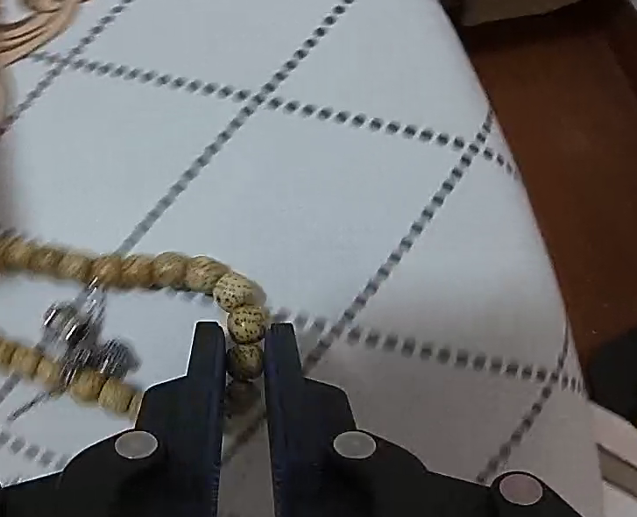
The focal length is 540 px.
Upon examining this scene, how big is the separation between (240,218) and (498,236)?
0.226ft

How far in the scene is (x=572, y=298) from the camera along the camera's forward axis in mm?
606

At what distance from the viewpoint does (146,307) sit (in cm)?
13.3

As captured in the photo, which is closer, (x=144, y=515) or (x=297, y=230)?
(x=144, y=515)

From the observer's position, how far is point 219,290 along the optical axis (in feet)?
0.43

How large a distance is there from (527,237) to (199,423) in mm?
101

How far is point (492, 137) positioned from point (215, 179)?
7.9 cm

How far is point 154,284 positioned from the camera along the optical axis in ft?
0.44

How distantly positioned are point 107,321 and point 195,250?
0.03 m

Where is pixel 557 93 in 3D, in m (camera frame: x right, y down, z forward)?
(0.322, -0.207, 0.643)

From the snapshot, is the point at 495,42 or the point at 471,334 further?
the point at 495,42

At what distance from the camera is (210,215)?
0.14m

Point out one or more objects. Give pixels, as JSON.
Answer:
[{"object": "tan wooden bead bracelet", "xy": [89, 308]}]

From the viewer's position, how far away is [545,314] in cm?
13.8

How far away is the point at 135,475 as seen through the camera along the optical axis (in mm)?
70

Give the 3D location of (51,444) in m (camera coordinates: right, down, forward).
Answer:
(-0.068, 0.051, 0.125)

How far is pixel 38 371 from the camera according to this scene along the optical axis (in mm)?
127

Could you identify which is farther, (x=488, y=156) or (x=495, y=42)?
(x=495, y=42)
